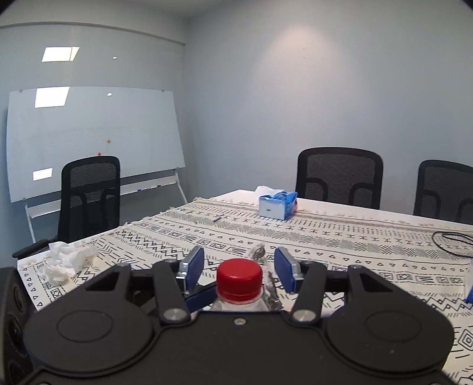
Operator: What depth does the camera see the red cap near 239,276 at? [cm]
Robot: 11.5 centimetres
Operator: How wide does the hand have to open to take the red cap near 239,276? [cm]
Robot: 2.6 centimetres
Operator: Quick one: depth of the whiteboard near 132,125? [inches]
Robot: 74.3 inches
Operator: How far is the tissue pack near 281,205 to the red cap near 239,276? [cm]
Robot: 67.2 centimetres
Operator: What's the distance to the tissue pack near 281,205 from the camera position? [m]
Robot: 0.770 metres
